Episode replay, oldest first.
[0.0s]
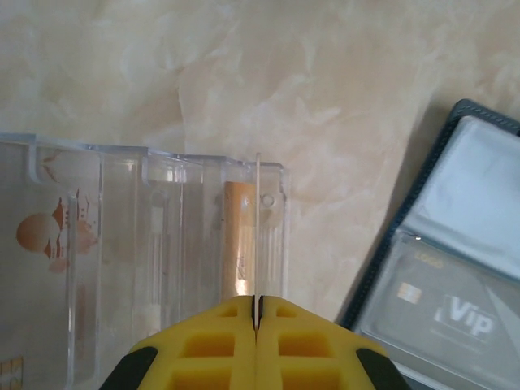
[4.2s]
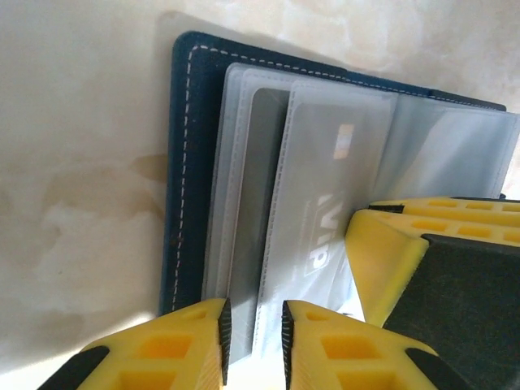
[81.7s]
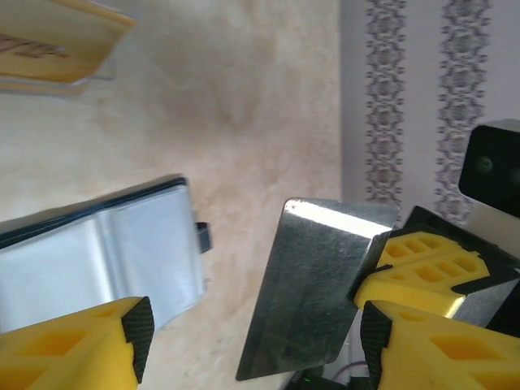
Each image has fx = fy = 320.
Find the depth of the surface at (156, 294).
Around 0.223 m
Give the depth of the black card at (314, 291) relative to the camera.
Around 0.126 m
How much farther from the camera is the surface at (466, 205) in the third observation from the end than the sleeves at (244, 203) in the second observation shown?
0.079 m
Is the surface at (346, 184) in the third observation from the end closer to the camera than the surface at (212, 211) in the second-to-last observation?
No
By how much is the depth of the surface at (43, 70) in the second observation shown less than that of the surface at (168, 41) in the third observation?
0.174 m
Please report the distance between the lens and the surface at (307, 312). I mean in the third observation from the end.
Around 0.080 m
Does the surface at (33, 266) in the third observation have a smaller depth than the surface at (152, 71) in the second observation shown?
No
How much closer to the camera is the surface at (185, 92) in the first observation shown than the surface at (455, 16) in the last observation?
0.371 m
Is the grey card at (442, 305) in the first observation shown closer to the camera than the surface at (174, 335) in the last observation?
Yes
